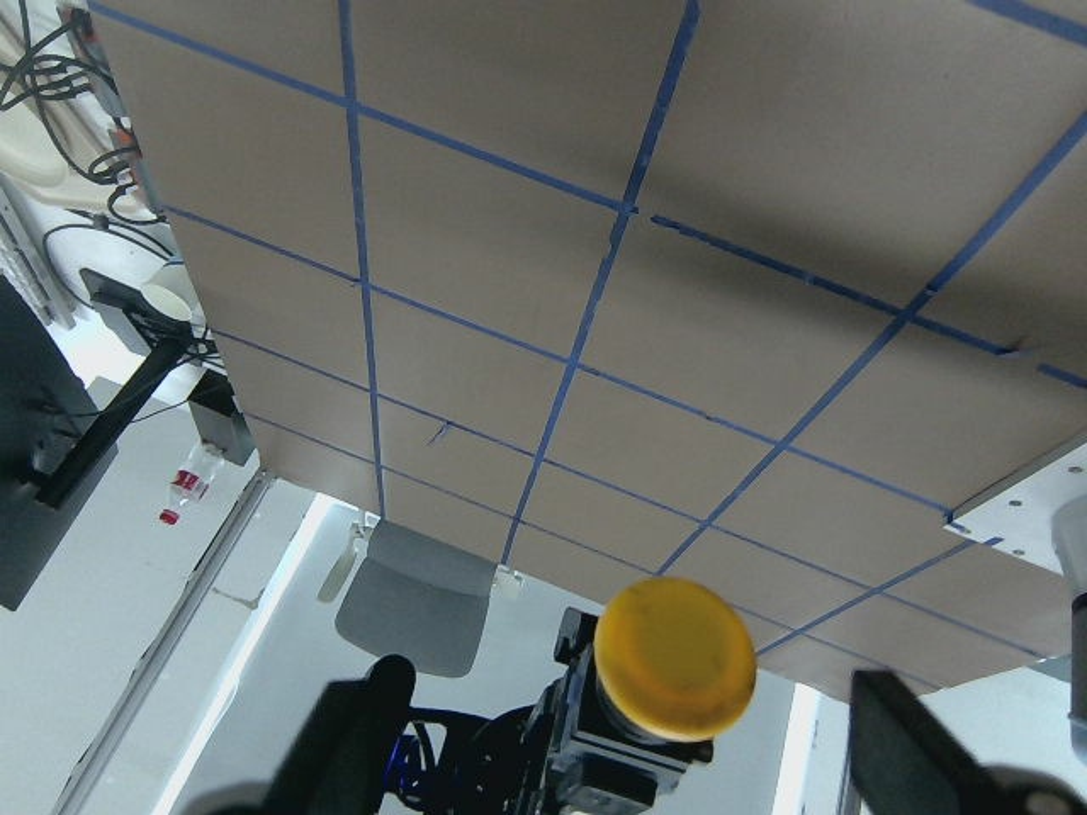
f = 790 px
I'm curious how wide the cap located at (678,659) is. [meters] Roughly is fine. 0.05 meters
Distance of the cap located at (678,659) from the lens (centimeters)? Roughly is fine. 25 centimeters
